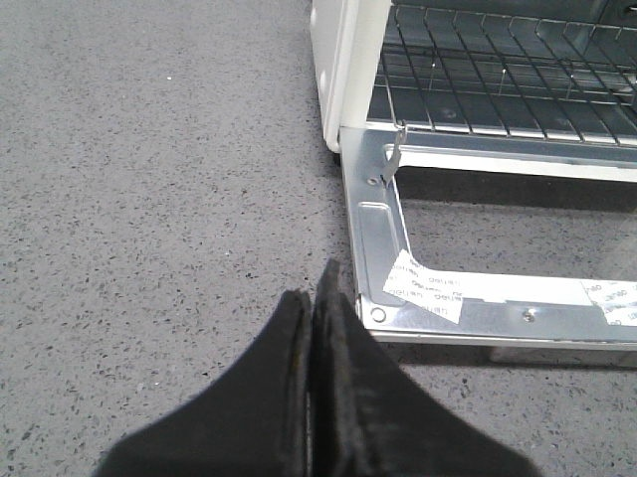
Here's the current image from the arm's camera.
I'd like the distance from the camera to the spot at (269, 52). Reply in plain English. Maybe 50.3 cm.
What's the distance between the spot at (99, 210) and the spot at (566, 223)? Reply in plain English. It comes to 31.4 cm.
Determine the additional camera distance of the spot at (566, 223) over the spot at (331, 358). Reply in plain English. Around 25.7 cm, I think.
Is the spot at (99, 210) in front of the spot at (405, 259), as seen from the camera? Yes or no? no
How far do you reckon the spot at (62, 248) is from the spot at (331, 358)? Reply in plain English. Approximately 24.1 cm.
If I drew a straight line from the spot at (269, 52) to the spot at (405, 259), how long would it be? Reply in plain English. Just about 33.2 cm.
